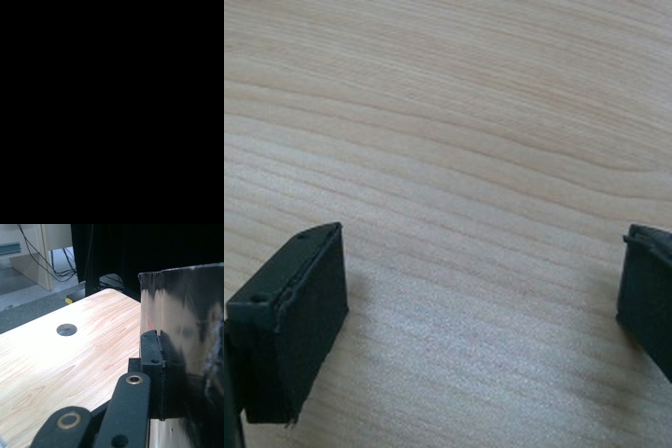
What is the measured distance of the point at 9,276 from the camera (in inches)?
75.76

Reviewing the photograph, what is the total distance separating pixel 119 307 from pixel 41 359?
0.912ft

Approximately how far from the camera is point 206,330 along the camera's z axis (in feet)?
0.188

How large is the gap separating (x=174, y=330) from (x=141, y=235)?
150.9 centimetres

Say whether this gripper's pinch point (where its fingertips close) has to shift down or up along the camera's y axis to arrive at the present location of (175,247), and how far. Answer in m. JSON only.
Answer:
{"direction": "up", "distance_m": 0.583}

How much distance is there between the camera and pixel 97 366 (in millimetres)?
446

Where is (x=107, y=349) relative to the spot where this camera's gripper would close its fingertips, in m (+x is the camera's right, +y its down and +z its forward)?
(-0.034, 0.025, 0.376)

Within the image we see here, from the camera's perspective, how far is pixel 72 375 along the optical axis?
42.5 centimetres

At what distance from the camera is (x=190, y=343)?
0.068 metres

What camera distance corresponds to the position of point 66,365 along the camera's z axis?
444mm

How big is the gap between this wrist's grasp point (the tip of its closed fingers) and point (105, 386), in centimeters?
31.3

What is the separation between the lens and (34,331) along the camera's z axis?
0.519 m

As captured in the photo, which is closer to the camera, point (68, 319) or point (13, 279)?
point (68, 319)

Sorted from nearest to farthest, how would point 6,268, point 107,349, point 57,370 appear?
point 57,370
point 107,349
point 6,268

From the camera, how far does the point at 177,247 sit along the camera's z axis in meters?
1.257

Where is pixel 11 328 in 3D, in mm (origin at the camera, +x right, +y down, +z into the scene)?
(-642, -51, 1413)

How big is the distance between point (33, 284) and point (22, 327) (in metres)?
1.470

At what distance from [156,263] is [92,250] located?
18.27 inches

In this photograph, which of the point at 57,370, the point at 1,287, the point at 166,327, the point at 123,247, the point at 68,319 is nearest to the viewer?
the point at 166,327

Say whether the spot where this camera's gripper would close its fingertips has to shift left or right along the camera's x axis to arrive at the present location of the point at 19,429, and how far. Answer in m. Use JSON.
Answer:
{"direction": "left", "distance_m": 0.170}

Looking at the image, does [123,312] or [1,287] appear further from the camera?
[1,287]

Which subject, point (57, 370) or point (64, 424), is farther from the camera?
point (57, 370)

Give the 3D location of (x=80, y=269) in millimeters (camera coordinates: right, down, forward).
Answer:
(-232, -507, 1585)

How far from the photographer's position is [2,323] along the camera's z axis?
144.2 cm

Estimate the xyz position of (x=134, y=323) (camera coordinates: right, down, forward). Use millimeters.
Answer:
(63, -35, 569)

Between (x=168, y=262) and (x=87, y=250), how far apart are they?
0.589 metres

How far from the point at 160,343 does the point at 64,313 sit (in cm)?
50.1
